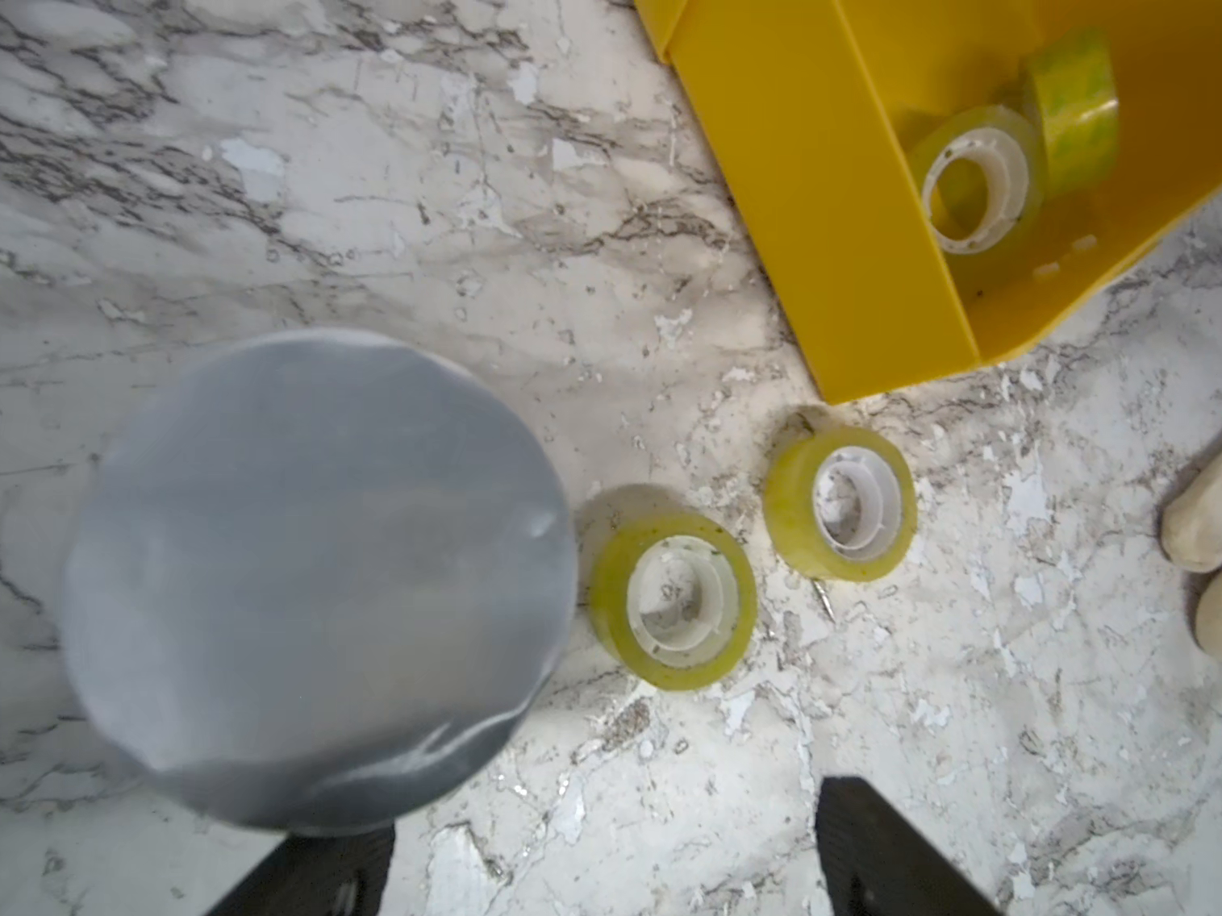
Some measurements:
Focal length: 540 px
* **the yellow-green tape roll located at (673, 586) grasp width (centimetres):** 5
